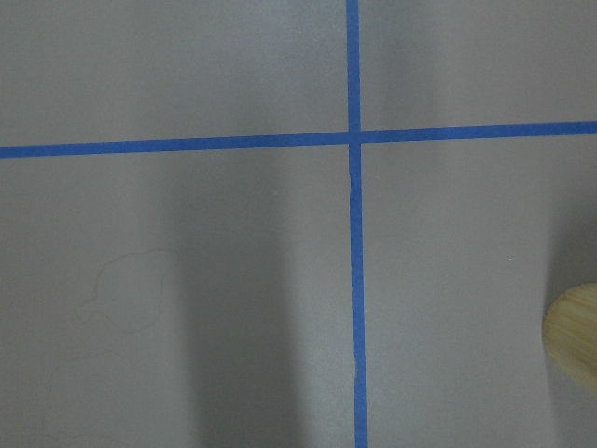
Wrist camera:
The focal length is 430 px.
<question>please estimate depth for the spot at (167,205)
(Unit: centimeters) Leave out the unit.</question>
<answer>37</answer>
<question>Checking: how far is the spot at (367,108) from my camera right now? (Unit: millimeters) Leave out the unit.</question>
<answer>353</answer>
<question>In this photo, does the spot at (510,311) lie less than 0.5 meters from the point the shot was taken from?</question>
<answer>Yes.</answer>
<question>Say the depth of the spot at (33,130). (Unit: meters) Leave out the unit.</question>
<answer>0.38</answer>
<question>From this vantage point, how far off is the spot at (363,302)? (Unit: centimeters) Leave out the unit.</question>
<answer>36</answer>
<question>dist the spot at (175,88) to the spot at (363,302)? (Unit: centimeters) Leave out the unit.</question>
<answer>24</answer>
